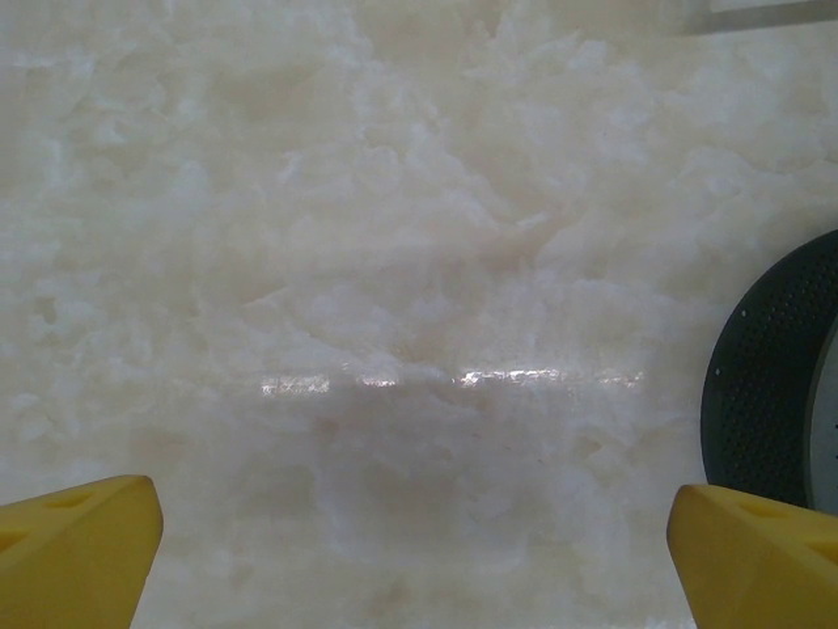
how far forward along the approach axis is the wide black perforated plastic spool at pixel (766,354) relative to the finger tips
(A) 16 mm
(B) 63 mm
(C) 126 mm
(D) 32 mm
C
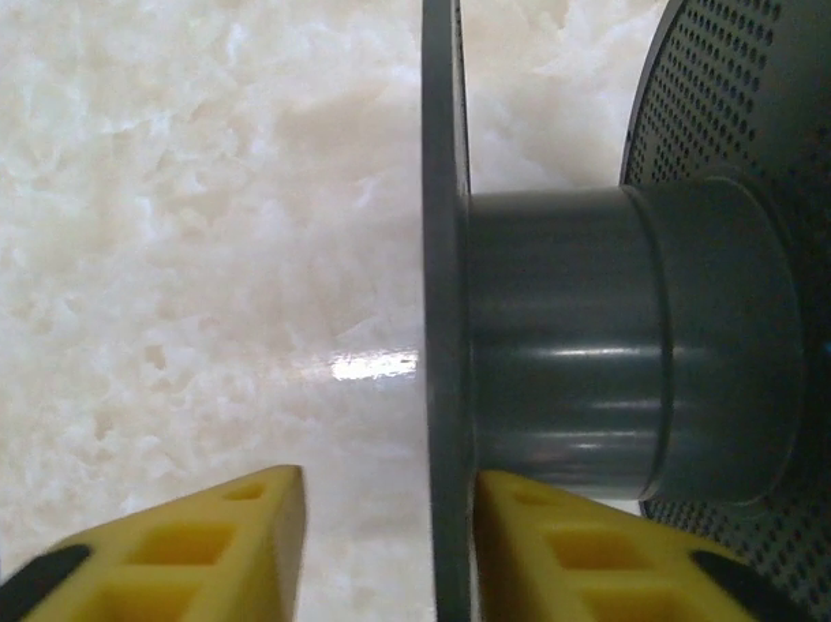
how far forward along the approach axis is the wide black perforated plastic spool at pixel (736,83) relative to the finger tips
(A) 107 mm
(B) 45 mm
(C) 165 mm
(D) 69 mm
B
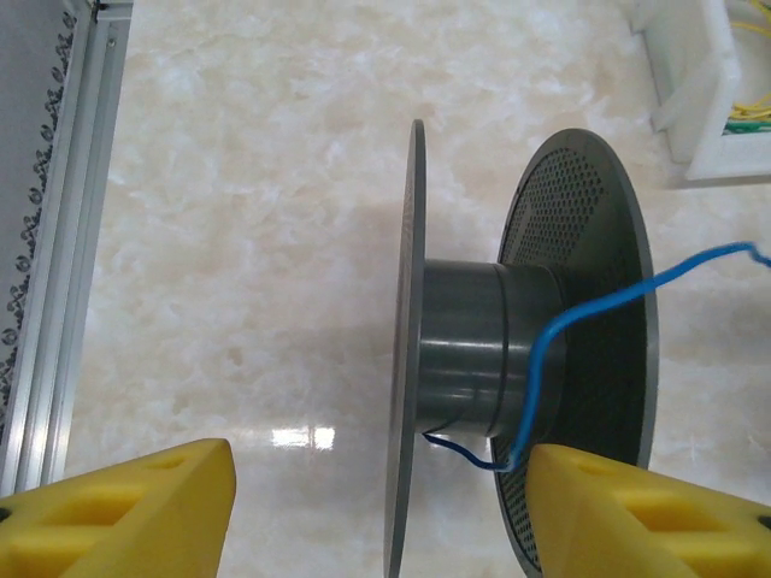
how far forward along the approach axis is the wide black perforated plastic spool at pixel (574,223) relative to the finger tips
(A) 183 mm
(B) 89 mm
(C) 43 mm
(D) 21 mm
B
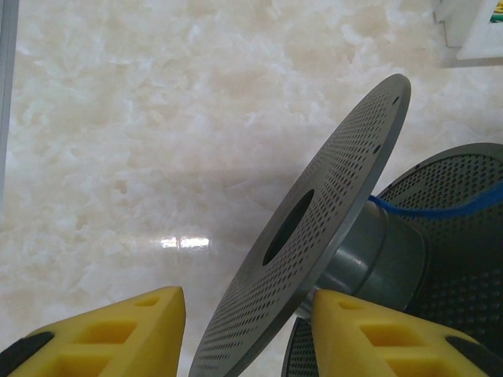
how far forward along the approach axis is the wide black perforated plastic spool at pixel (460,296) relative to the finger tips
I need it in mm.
11 mm
